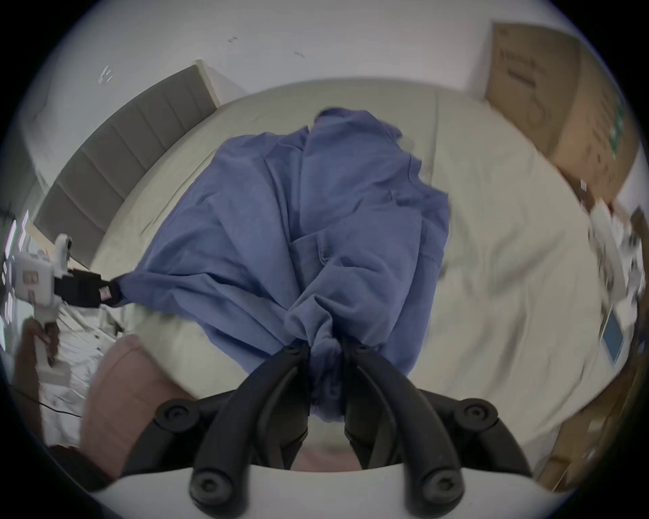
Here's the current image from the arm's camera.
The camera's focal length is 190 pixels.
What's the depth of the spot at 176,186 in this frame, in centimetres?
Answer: 35.0 cm
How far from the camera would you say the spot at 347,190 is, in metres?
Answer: 0.207 m
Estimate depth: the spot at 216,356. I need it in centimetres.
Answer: 16.4 cm
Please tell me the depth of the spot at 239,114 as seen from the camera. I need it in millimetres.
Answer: 538 mm
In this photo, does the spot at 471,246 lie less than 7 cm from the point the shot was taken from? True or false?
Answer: false
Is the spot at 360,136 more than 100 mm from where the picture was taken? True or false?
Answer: true
